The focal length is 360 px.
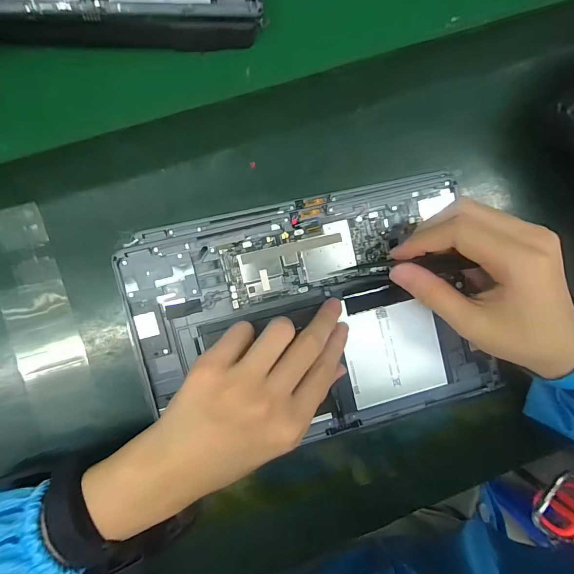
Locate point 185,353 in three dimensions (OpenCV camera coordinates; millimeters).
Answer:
(-71, 46, 254)

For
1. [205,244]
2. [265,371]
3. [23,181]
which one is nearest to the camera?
[265,371]

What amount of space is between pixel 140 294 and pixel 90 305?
70 millimetres

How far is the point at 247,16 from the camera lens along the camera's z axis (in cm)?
28.5

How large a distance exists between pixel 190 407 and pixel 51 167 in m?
0.220

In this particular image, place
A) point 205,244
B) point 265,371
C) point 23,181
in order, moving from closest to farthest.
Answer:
point 265,371 < point 205,244 < point 23,181

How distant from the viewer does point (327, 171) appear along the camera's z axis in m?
0.313

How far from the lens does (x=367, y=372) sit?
0.886 ft

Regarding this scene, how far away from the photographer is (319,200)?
0.914ft

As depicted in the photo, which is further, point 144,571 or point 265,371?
point 144,571

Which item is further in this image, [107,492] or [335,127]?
[335,127]

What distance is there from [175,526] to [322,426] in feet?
0.407

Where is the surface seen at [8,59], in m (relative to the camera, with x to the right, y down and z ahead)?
(-0.219, -0.179, 0.284)

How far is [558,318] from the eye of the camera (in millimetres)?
219

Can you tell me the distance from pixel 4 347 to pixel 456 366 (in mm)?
354

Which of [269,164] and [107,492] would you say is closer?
[107,492]

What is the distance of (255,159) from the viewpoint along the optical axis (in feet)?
0.990

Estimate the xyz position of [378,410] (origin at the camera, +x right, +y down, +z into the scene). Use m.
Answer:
(0.070, 0.094, 0.274)

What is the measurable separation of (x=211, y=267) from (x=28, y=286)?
0.510 feet

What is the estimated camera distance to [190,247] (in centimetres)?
25.1

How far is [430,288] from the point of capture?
228 millimetres

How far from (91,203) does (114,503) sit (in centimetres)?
21.5

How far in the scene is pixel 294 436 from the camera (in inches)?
7.94
